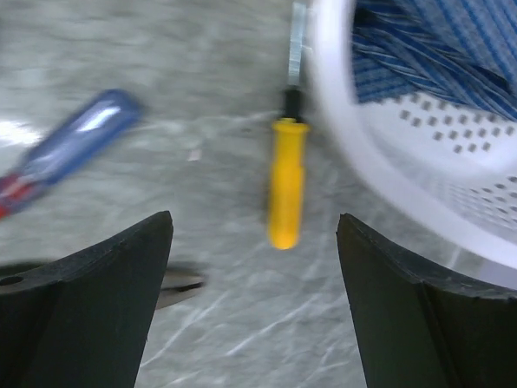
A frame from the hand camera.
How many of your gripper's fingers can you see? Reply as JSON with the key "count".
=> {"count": 2}
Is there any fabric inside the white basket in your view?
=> Yes, there is.
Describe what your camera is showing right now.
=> A yellow-handled screwdriver lies on a grey surface beside a white basket holding blue striped cloth, with a blue and red object and a dark object to the left and two dark gripper fingers in front.
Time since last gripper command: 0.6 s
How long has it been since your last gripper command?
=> It has been 0.6 s since my last gripper command.
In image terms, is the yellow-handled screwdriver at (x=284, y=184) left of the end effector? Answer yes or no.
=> No
